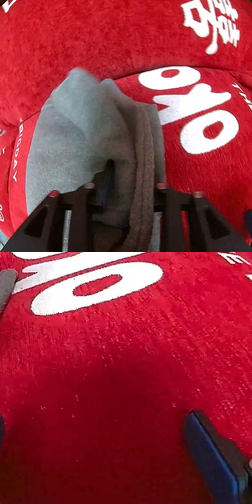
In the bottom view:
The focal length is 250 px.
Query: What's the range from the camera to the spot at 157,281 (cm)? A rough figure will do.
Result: 21 cm
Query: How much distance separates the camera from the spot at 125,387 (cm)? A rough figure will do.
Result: 14 cm
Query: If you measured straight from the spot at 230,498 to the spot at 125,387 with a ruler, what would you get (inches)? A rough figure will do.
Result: 3 in
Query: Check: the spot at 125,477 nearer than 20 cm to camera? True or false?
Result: True
